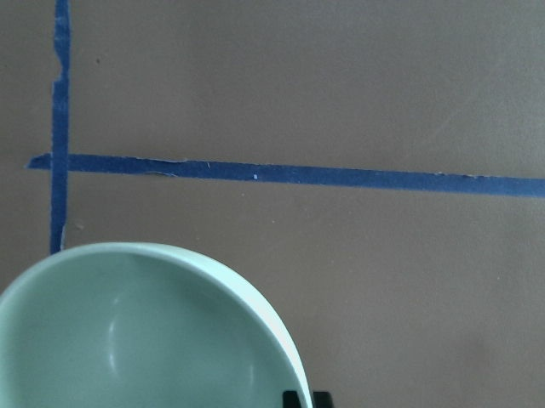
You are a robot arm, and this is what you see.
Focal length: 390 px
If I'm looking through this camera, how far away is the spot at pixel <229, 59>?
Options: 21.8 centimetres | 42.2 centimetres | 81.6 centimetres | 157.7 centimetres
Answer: 21.8 centimetres
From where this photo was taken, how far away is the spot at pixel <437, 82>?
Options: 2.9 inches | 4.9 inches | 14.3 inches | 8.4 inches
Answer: 8.4 inches
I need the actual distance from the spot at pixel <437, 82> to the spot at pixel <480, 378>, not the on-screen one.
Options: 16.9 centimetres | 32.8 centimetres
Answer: 16.9 centimetres
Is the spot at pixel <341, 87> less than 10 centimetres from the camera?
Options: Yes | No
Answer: No
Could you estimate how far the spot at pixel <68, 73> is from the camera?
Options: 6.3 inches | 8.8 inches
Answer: 8.8 inches
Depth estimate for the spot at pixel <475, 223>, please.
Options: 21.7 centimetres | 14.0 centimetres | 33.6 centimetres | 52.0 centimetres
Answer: 21.7 centimetres
